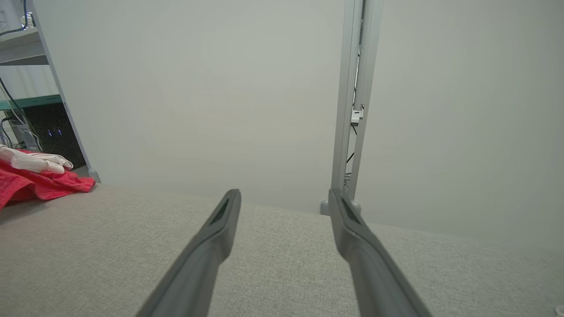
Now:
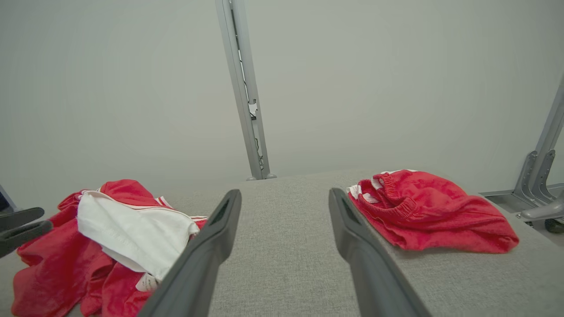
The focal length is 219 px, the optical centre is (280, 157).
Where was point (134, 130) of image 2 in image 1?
[212, 114]
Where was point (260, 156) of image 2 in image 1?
[347, 173]
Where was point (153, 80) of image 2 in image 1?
[244, 60]
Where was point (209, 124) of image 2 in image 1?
[296, 124]
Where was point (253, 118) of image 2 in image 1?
[353, 124]
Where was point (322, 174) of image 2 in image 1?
[481, 256]
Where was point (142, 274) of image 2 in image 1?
out of view
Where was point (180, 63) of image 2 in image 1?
[280, 43]
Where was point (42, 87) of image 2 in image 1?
[134, 51]
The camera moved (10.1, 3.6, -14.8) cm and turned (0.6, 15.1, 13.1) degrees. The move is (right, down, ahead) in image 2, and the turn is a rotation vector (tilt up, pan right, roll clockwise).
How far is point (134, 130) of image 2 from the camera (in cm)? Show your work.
In image 1: (212, 114)
Lens distortion: small
With the camera's turn undone = (212, 114) rotated by (-0.6, -15.1, -13.1) degrees = (133, 137)
Shift in y = 137 - 130 = 7 px, too small to triangulate
Depth ~ 70.7 cm
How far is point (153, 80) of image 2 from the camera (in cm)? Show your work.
In image 1: (244, 60)
Lens distortion: small
With the camera's turn undone = (244, 60) rotated by (-0.6, -15.1, -13.1) degrees = (158, 72)
Shift in y = 72 - 80 = -8 px, too small to triangulate
Depth ~ 64.9 cm
